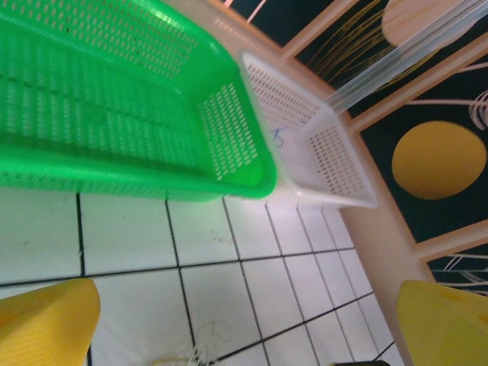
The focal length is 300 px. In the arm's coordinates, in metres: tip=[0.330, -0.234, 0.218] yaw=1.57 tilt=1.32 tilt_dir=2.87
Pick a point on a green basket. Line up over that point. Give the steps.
Green basket: pixel (124, 101)
Going straight down, the gripper lands: below the picture
Gap right in the picture ≈ -0.025 m
Gap up in the picture ≈ 0.298 m
Picture right, in the arm's axes = (cos(yaw), sin(yaw)) = (cos(1.57), sin(1.57)) = (0.001, 1.000)
Picture up, in the arm's axes = (-sin(yaw), cos(yaw)) = (-1.000, 0.001)
Move = gap right × picture right + gap up × picture up = -0.025 × (0.001, 1.000) + 0.298 × (-1.000, 0.001) = (-0.298, -0.025) m
Goal = tip + move = (0.330, -0.234) + (-0.298, -0.025) = (0.032, -0.259) m
Distance to move = √((-0.298)² + (-0.025)²) = 0.299 m
Already lined up (within 0.02 m)? 0.299 ≥ 0.02, so no
